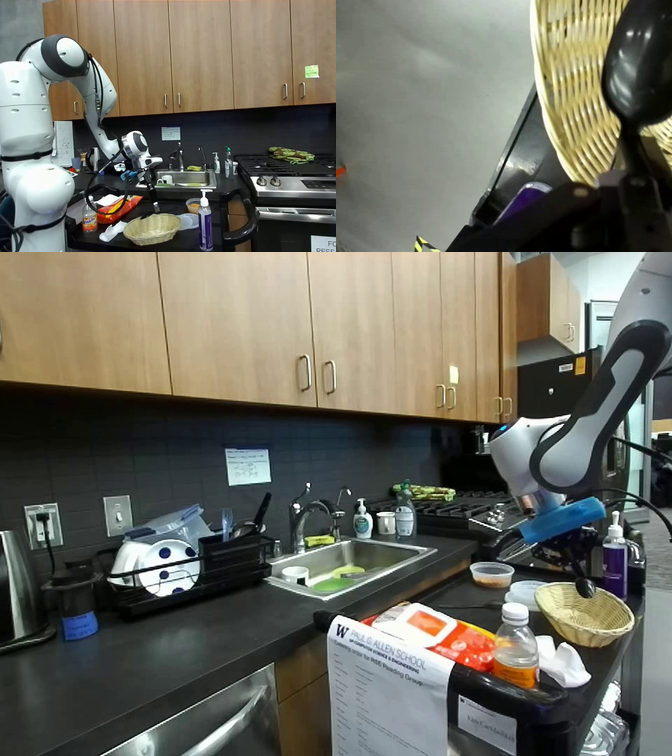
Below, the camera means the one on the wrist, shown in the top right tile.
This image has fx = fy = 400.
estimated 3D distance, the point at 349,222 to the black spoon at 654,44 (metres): 2.96
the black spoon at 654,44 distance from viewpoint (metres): 0.14
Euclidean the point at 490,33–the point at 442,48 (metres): 0.24
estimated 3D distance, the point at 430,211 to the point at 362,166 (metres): 0.46
